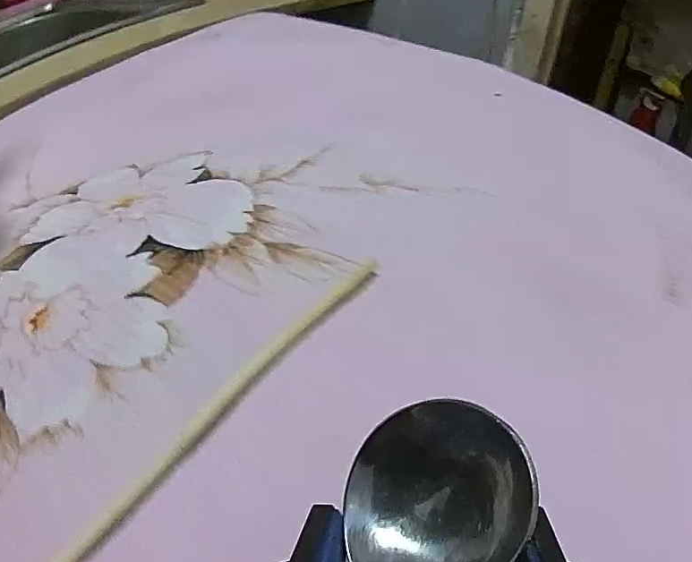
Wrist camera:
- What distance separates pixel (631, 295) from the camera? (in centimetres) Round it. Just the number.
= 20
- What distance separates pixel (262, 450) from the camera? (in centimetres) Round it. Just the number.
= 14
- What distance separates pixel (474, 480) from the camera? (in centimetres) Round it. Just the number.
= 11
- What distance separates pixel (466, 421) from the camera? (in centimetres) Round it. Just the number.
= 11
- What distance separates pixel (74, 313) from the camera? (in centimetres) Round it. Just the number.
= 18
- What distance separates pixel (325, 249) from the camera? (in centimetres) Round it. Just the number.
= 21
